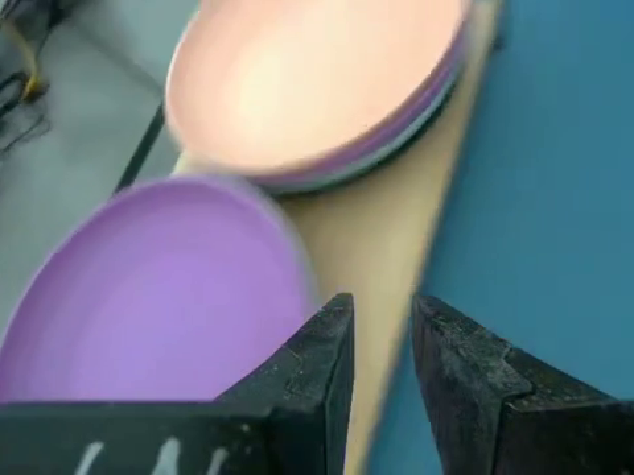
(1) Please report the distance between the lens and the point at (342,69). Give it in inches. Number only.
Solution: 9.3
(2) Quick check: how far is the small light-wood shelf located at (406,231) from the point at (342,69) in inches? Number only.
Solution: 3.8
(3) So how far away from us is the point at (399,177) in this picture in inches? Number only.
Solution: 9.6
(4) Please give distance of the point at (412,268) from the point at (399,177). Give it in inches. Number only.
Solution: 2.2
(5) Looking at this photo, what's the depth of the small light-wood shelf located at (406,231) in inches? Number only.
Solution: 9.1
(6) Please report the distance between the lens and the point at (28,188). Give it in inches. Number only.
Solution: 77.1
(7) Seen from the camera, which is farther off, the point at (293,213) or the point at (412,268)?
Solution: point at (293,213)
